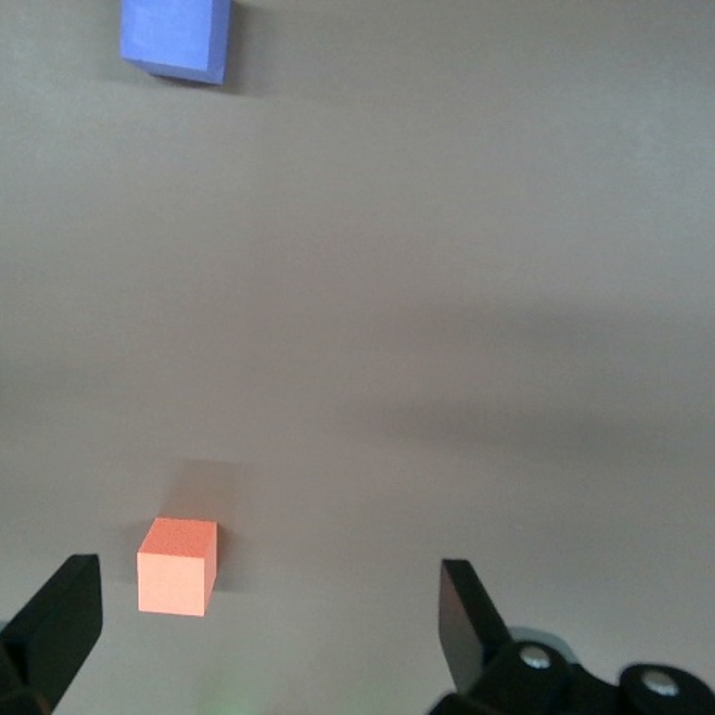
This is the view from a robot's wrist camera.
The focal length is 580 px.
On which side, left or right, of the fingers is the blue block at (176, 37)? left
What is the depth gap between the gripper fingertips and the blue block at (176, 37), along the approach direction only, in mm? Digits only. 249
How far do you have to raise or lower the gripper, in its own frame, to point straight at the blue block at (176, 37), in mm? 248 up
